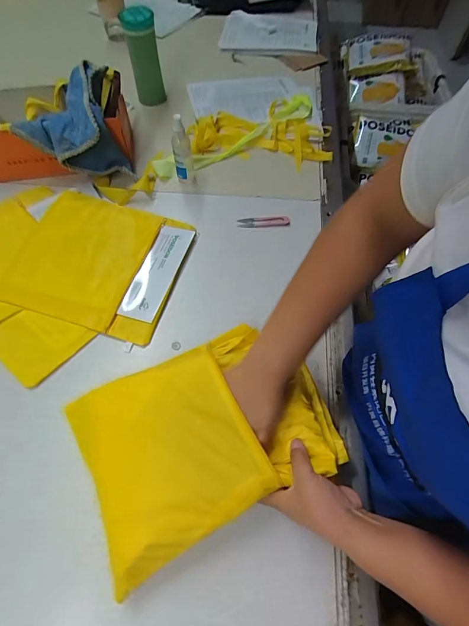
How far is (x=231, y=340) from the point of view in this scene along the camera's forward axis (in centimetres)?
51.4

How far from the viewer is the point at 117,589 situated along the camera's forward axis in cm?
38.9

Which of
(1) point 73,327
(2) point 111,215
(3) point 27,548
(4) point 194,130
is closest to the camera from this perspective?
(3) point 27,548

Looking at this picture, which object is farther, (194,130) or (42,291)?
(194,130)

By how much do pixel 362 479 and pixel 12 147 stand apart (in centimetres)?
85.0

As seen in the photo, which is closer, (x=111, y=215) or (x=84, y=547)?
(x=84, y=547)

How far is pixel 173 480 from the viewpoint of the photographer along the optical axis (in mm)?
410

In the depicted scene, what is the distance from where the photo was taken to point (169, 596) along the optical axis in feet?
1.380

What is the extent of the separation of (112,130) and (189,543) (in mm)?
713

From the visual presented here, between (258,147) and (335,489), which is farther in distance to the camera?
(258,147)

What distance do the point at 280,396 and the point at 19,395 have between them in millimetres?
399

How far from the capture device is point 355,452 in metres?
0.503

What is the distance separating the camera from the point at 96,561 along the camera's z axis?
17.18 inches

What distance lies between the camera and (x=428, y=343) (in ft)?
0.812

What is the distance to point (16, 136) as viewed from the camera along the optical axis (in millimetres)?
676

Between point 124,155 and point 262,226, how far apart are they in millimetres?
323

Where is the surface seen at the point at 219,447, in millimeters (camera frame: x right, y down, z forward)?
(-17, 156, 413)

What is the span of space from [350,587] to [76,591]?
32.4 cm

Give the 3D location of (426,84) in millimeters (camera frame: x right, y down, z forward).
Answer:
(1207, -1433, 2243)

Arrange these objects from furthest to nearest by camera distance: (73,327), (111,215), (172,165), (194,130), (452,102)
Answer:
1. (194,130)
2. (172,165)
3. (111,215)
4. (73,327)
5. (452,102)

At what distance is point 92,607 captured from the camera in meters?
0.413

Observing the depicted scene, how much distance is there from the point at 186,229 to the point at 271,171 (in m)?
0.282

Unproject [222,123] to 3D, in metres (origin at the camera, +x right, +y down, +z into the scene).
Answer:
(-0.028, -0.455, 0.856)
